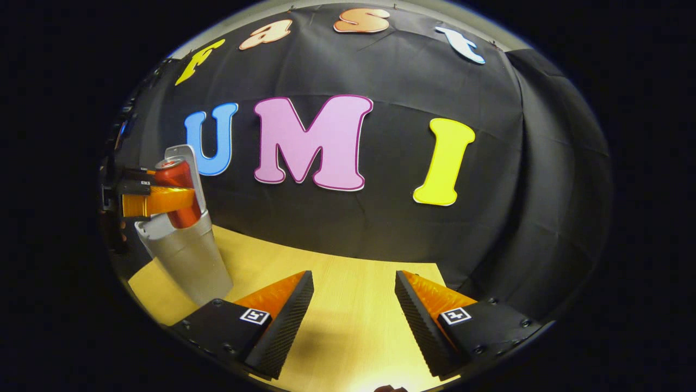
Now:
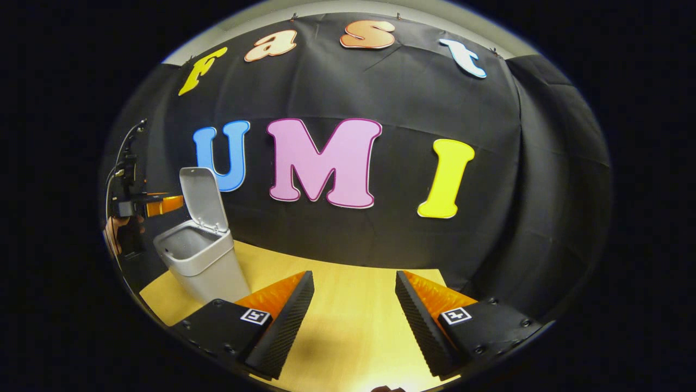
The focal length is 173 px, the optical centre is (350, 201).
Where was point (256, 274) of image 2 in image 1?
[240, 263]
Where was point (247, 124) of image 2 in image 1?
[235, 106]
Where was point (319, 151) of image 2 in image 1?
[306, 129]
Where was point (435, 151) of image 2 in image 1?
[432, 130]
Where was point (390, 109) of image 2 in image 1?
[383, 86]
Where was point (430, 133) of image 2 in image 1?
[426, 111]
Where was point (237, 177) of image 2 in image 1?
[223, 160]
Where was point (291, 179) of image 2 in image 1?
[276, 159]
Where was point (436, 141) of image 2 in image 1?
[433, 120]
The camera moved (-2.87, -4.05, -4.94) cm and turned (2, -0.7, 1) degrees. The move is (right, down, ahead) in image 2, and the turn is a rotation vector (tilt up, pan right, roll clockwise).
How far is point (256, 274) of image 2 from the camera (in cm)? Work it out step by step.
Same point in image 1: (240, 263)
Lens distortion: too large to triangulate
Depth ≈ 60.1 cm
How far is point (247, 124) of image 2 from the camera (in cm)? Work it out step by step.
Same point in image 1: (235, 106)
Lens distortion: too large to triangulate
Depth ≈ 46.0 cm
